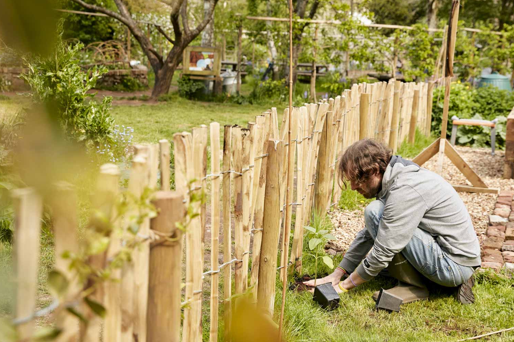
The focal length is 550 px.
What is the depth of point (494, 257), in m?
3.906
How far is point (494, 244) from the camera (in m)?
4.172
